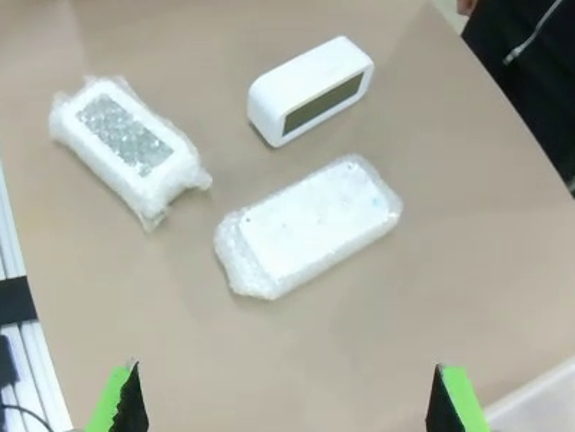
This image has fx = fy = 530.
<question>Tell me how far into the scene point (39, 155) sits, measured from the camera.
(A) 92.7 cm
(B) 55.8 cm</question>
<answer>(B)</answer>
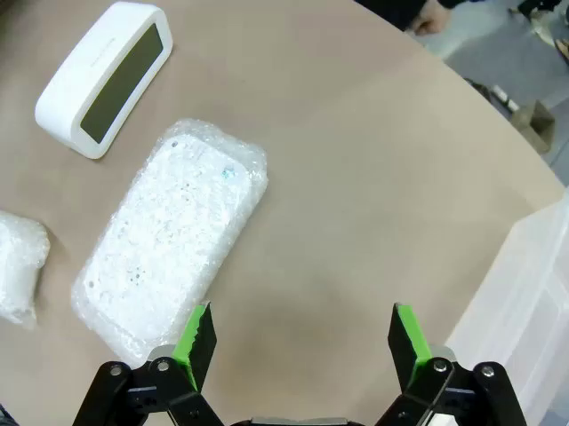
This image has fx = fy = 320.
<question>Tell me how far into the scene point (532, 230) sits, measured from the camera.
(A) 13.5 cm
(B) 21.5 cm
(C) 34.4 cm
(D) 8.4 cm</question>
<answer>(B)</answer>
